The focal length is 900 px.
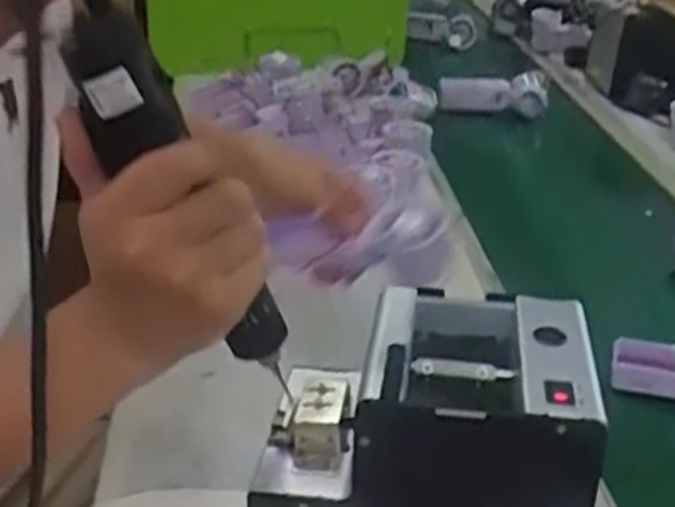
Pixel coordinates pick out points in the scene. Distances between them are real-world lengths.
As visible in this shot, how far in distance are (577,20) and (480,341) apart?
4.001 feet

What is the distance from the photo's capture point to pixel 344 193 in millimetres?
722

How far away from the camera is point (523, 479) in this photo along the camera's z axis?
1.491 feet

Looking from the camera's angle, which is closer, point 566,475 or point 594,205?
point 566,475

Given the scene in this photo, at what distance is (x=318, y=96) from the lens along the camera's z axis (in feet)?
3.528

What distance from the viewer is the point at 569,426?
0.436 m

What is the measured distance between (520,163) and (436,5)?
831 millimetres

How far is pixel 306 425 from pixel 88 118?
0.649 ft

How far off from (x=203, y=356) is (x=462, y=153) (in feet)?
2.594

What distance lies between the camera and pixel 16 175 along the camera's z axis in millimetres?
805

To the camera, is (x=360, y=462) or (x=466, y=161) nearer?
(x=360, y=462)

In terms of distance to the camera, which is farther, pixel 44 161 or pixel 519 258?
pixel 519 258

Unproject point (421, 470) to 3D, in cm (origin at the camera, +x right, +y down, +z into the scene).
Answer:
(4.2, 11.0, 45.6)

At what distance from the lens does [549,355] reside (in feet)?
1.577

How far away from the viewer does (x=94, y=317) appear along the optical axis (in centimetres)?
46.4

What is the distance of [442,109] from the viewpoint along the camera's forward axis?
1.297 metres

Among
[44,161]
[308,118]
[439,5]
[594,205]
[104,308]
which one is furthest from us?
[439,5]

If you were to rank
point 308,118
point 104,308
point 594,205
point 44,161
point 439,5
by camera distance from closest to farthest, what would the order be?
point 104,308 < point 44,161 < point 308,118 < point 594,205 < point 439,5

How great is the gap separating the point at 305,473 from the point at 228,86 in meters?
0.843

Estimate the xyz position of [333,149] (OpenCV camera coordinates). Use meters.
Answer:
(-0.004, -0.116, 1.005)

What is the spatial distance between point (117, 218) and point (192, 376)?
0.941 ft

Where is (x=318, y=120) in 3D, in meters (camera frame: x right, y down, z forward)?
(-0.021, -0.155, 1.048)

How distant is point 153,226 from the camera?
0.433 meters
